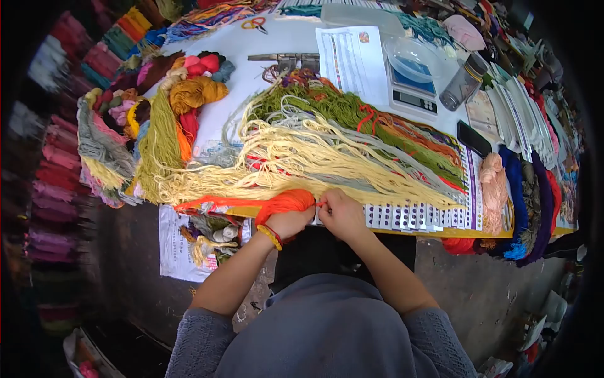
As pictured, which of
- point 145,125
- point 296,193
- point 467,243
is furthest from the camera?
point 467,243

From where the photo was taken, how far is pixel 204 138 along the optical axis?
484 mm

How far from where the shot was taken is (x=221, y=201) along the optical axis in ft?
1.415

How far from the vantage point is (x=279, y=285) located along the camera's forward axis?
478mm

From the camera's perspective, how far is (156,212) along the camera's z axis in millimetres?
1140

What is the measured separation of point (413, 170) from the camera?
37.4 centimetres

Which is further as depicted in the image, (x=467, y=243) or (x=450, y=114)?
(x=467, y=243)

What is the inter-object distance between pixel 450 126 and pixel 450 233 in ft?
1.040

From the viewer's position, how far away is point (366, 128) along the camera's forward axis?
0.403m

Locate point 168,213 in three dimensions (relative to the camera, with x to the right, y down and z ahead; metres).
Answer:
(-0.873, 0.116, 1.123)

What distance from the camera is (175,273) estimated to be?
3.390 feet

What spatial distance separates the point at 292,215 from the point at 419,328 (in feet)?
0.942

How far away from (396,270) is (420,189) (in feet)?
0.658

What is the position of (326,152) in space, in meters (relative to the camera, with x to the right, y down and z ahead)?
(0.067, -0.092, 0.398)

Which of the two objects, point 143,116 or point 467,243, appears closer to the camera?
point 143,116

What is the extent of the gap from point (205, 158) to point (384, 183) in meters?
0.445

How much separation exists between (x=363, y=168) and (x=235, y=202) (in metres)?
0.292

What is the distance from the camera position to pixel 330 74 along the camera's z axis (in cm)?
46.5

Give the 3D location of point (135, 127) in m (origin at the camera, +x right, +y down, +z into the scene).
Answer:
(-0.558, -0.238, 0.472)

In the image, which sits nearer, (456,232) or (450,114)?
(456,232)

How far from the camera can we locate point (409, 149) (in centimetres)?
38.3

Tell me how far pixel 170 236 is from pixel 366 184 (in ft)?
4.070

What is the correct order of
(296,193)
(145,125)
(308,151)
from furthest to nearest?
(145,125), (308,151), (296,193)
